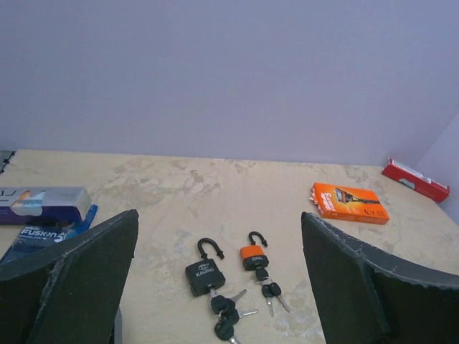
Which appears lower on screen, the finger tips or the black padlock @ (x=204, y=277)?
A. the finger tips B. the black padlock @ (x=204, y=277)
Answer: B. the black padlock @ (x=204, y=277)
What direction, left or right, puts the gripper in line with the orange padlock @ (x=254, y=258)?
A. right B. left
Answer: A. right
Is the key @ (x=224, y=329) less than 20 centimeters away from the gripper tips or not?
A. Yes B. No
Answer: B. No
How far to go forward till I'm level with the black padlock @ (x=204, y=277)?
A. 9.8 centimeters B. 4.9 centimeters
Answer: A. 9.8 centimeters
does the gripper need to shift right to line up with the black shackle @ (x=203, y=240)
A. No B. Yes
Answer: A. No
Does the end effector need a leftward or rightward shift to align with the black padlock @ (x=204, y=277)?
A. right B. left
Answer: B. left
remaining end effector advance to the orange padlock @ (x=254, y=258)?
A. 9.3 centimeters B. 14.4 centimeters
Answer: B. 14.4 centimeters
